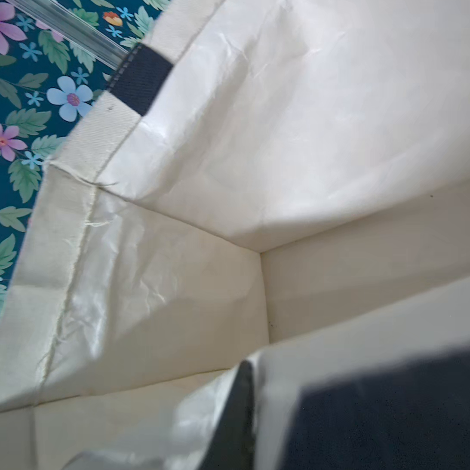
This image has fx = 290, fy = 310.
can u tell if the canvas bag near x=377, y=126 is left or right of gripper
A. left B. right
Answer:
B
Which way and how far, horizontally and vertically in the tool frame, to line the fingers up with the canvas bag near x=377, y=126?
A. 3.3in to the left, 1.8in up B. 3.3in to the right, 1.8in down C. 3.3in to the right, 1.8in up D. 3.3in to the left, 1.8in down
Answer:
C
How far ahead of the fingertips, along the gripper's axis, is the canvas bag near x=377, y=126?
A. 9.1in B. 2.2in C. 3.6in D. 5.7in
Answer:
D
